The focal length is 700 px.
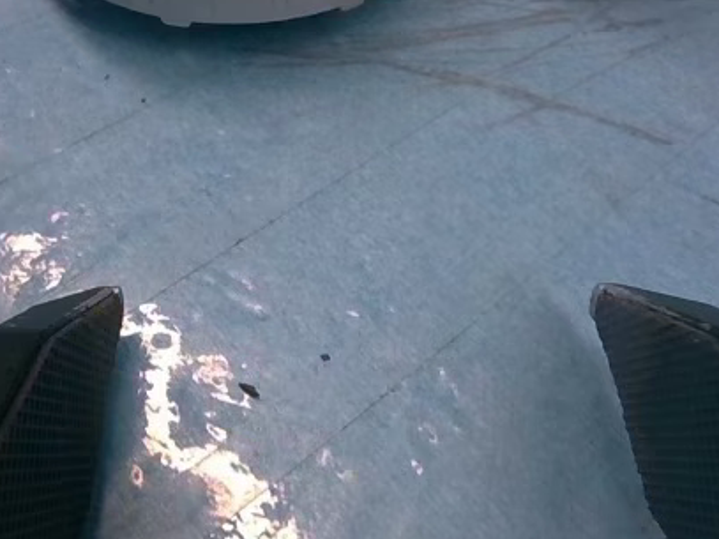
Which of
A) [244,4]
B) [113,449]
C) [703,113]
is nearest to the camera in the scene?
[113,449]

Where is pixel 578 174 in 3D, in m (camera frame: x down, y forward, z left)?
(-0.018, 0.135, -0.041)

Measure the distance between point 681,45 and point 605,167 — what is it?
4.4 cm

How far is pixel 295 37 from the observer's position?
145 mm

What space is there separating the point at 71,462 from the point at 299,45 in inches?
3.85

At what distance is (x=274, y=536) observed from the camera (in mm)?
95

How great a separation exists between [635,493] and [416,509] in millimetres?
32

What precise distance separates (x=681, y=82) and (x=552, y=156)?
3.9cm

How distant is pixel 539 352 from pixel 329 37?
7.7cm

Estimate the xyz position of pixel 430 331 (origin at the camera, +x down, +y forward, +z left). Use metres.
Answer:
(0.010, 0.114, -0.011)

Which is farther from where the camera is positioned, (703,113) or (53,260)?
(703,113)

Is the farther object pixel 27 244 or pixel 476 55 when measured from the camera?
pixel 476 55

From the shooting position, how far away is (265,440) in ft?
0.333

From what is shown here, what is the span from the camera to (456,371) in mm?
111

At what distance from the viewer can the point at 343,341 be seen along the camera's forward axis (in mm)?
111

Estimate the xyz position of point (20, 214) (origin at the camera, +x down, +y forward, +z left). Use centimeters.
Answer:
(-0.9, 11.4, 5.8)

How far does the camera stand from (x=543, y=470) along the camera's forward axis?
0.345ft

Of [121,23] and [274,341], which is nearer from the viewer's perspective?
[274,341]

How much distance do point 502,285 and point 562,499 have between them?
0.034 metres

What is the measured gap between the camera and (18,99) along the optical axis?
0.417 ft

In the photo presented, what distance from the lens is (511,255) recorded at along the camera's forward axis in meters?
0.124

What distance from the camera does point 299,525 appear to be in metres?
0.097

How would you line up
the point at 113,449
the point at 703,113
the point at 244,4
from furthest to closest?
the point at 703,113 → the point at 244,4 → the point at 113,449
